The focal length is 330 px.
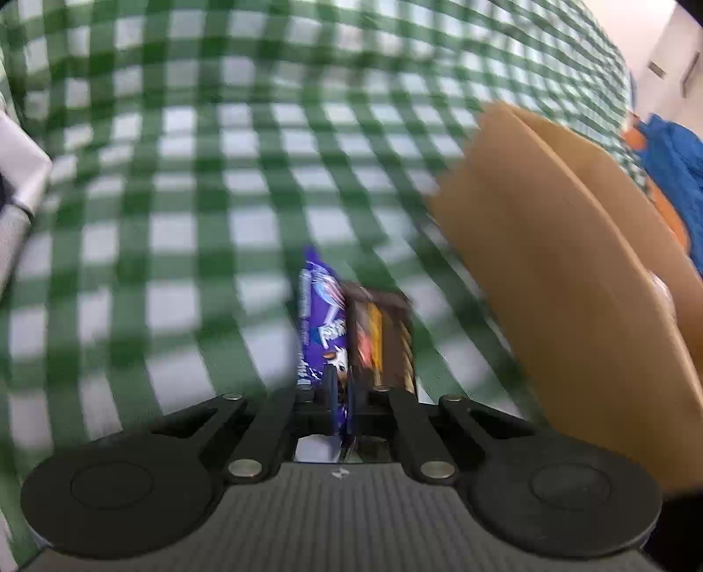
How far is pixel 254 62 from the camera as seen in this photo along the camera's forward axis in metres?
0.277

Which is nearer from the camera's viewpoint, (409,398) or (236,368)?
(409,398)

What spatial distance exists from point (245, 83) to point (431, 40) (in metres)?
0.269

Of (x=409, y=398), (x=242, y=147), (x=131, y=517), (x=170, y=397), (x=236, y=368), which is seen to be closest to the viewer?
(x=131, y=517)

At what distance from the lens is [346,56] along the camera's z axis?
313 millimetres

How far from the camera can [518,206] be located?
21.6cm

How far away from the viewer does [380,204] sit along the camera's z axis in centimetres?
28.9

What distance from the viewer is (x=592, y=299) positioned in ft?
0.562

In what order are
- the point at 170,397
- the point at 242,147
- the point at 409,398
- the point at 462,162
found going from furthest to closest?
the point at 242,147
the point at 462,162
the point at 170,397
the point at 409,398

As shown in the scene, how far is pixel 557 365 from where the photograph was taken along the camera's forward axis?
0.671 ft

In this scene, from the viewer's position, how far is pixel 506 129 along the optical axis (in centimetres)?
20.5

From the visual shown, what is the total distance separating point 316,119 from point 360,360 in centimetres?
29.7

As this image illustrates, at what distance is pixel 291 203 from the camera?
0.257m

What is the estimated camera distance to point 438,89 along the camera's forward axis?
1.291ft

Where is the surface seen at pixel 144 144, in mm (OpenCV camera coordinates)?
(-190, -143, 246)

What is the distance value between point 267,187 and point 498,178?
0.189 metres

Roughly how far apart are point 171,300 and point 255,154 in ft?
0.551

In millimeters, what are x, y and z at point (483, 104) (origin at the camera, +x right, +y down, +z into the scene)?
(217, -295, 412)

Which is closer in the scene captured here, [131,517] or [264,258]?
[131,517]

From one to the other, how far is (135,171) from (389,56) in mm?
330

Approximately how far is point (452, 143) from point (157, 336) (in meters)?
0.389

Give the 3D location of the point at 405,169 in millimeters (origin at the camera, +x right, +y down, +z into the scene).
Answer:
(67, -135, 332)

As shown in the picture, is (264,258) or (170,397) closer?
(170,397)
